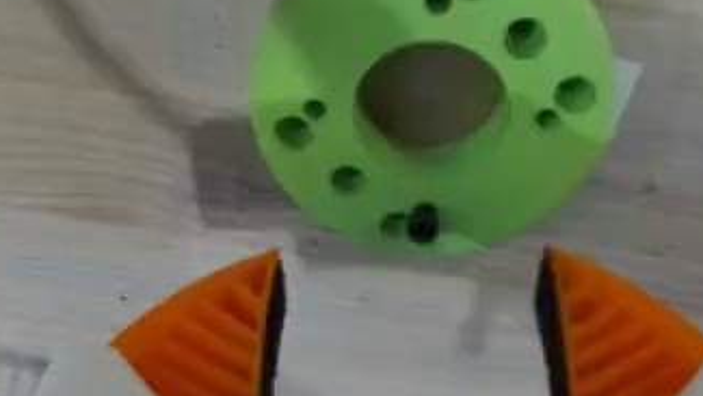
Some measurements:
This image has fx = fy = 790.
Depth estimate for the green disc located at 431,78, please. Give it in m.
That's 0.206 metres.

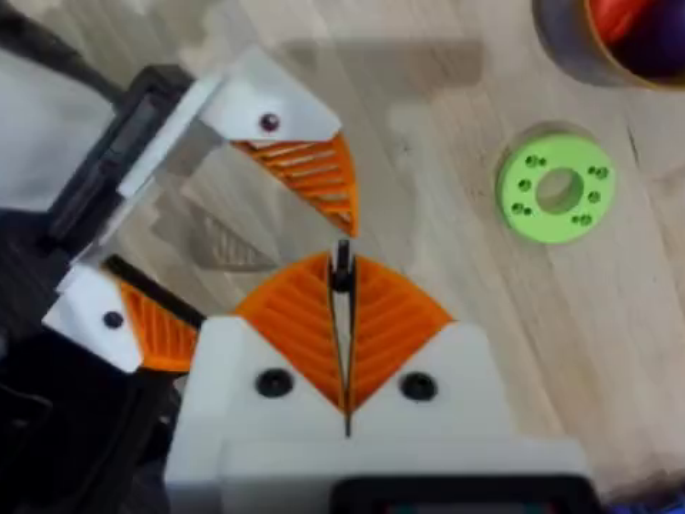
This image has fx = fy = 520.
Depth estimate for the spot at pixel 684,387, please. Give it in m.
That's 0.510 metres.

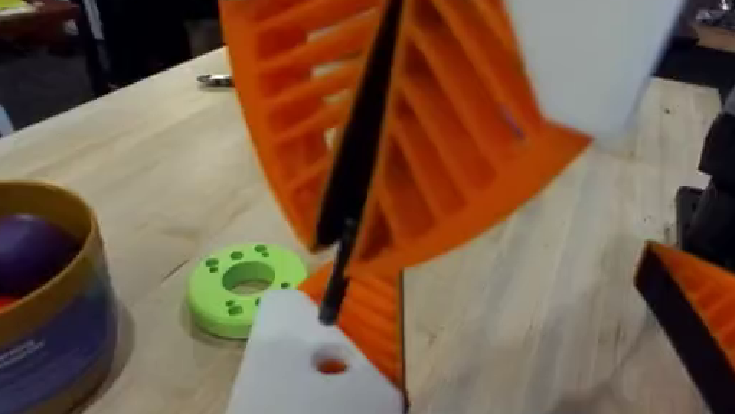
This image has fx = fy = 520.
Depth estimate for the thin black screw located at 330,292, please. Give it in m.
That's 0.140 metres.

